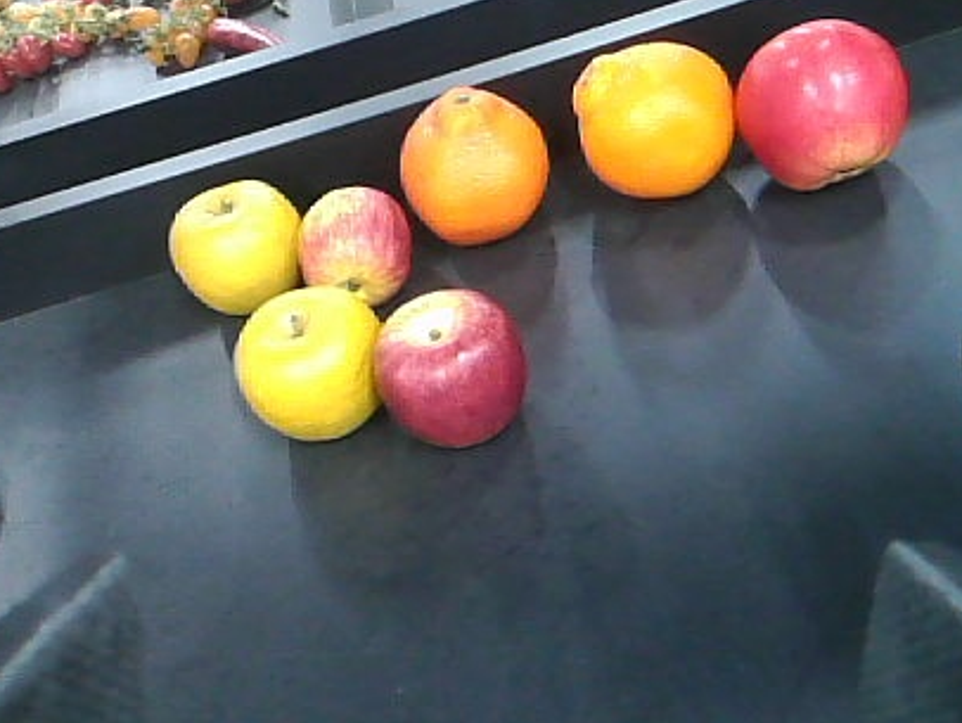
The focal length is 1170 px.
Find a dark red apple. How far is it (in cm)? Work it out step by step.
Location: (823, 93)
Opposite edges: (743, 133), (903, 69)
Size in pixels = √((903 − 743)² + (133 − 69)²) = 172 px
Actual size ≈ 9.2 cm
Distance = focal length × actual size / size in pixels = 1170 × 9.2 / 172 = 62.6 cm
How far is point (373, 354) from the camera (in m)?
0.610
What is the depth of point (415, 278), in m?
0.724
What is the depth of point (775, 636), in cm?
49.4
